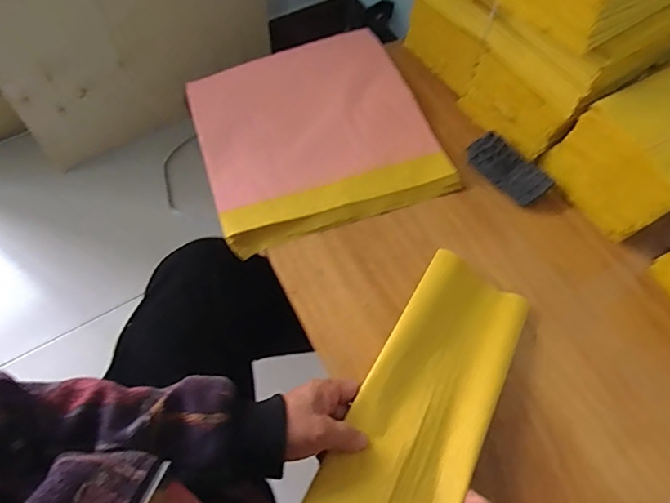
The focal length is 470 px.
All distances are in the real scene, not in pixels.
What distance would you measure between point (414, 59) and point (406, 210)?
0.899 ft

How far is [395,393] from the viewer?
43.4cm

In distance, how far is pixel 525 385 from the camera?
485 mm

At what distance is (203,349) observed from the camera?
575mm

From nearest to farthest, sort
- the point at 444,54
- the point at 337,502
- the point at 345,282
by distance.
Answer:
the point at 337,502
the point at 345,282
the point at 444,54

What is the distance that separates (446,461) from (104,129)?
3.412 ft

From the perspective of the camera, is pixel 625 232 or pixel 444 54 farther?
pixel 444 54

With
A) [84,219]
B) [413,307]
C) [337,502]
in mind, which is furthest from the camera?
[84,219]

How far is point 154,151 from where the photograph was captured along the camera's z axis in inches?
45.62

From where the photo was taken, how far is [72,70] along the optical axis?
96.4cm

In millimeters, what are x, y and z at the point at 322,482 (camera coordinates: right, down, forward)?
(-10, 191, 387)

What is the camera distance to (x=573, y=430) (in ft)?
1.511

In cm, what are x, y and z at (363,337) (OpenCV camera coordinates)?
(3.0, 9.3, 50.4)

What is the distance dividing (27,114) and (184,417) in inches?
37.13

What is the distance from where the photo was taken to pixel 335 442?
38.4cm

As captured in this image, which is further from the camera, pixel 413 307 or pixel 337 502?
pixel 413 307

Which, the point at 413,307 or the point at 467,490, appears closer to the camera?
the point at 467,490

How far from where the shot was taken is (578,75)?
0.509 m

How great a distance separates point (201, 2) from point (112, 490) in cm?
106.1

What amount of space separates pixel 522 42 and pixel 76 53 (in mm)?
858

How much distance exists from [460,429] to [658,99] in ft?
1.306

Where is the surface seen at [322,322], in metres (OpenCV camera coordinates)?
(-0.014, 0.078, 0.511)

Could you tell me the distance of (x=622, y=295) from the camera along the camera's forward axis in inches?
21.31
